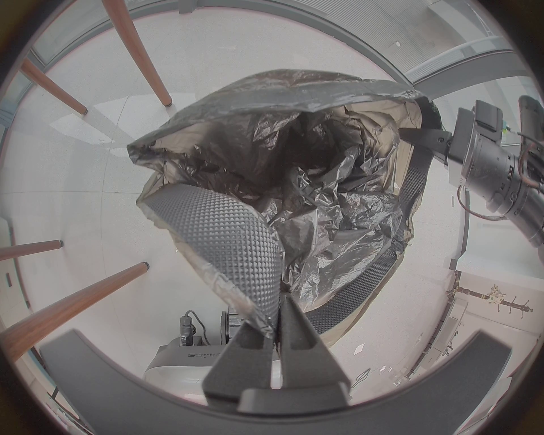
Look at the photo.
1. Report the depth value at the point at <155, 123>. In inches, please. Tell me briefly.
Roughly 10.1 inches.
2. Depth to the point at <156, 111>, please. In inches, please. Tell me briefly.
About 9.9 inches.
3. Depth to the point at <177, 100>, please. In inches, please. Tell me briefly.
About 10.4 inches from the camera.
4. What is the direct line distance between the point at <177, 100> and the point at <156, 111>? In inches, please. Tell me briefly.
Somewhere around 2.4 inches.
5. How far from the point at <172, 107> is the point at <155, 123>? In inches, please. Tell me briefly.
Best guess: 2.3 inches.
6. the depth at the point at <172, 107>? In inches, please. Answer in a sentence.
The point at <172, 107> sits about 10.3 inches away.
